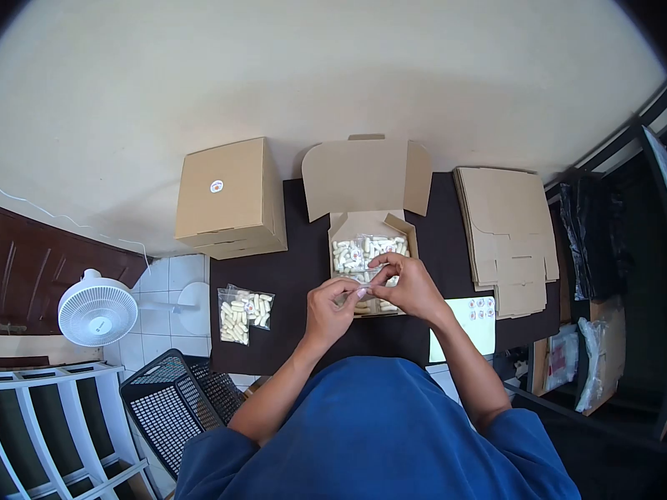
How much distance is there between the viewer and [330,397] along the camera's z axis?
324mm

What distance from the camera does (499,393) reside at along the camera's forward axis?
0.959ft

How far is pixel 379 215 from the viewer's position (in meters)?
0.672

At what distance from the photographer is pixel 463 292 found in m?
0.616

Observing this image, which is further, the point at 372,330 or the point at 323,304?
the point at 372,330

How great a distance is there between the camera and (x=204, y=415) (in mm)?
815

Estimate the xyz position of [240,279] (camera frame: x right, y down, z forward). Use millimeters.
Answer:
(-250, 79, 658)

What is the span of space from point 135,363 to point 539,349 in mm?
2310

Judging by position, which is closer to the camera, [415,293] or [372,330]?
[415,293]

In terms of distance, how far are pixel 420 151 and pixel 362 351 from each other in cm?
50.3

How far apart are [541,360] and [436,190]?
90.4 centimetres

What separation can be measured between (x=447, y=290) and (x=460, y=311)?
6.8 centimetres

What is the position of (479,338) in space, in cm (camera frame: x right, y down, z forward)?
(40.0, 23.2, 58.6)

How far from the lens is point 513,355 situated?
41.27 inches

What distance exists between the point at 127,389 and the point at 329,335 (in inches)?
33.15

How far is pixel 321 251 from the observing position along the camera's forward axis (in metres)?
0.672

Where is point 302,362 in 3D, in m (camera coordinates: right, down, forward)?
(-0.048, 0.176, 0.372)

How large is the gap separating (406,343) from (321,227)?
37.6 centimetres

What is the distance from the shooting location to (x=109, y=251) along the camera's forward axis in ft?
4.763

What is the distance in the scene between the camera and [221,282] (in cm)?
64.8
